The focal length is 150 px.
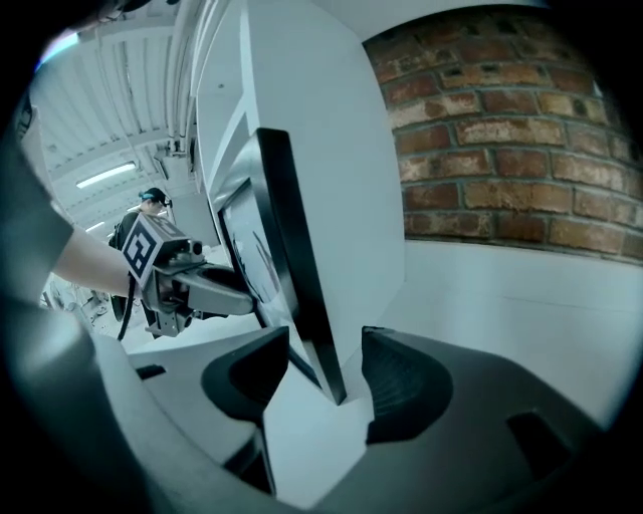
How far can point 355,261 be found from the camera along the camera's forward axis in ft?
0.463

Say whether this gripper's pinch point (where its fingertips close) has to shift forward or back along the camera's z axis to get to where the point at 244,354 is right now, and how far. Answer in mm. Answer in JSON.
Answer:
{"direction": "back", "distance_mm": 47}

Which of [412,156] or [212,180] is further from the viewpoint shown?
[412,156]

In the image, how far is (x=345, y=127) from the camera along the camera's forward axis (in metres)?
0.121

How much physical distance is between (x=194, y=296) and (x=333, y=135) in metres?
0.206

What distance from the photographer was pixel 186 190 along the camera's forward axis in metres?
2.179

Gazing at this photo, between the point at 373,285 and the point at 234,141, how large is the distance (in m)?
0.214

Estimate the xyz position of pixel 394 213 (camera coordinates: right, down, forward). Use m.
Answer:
(0.105, -0.055, 0.201)

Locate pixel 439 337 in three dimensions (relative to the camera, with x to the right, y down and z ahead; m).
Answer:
(0.141, 0.103, 0.139)

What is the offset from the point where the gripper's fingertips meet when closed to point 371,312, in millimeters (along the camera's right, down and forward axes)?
(68, 21, 65)

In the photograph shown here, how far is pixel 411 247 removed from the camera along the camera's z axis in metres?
0.245

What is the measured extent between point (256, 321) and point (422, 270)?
0.309 m

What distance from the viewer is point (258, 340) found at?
74mm

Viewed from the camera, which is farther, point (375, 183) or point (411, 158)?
point (411, 158)

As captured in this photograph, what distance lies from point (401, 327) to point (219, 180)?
0.328 m

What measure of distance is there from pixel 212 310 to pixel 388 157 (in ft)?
0.934

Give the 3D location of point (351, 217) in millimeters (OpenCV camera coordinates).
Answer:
(27, -31, 134)

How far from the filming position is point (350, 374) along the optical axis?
0.132 meters

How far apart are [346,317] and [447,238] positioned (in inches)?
11.01

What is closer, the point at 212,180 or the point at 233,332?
the point at 212,180

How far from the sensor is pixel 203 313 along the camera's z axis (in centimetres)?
16.2

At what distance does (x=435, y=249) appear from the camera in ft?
0.704

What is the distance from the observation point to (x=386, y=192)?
176mm

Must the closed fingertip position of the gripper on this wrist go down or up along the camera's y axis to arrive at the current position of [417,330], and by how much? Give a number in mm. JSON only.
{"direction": "down", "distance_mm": 47}

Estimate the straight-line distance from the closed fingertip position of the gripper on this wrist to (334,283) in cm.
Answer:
3.8

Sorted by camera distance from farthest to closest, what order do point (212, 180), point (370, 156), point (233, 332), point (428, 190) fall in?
1. point (428, 190)
2. point (233, 332)
3. point (212, 180)
4. point (370, 156)

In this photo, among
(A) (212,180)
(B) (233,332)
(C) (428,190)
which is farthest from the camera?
(C) (428,190)
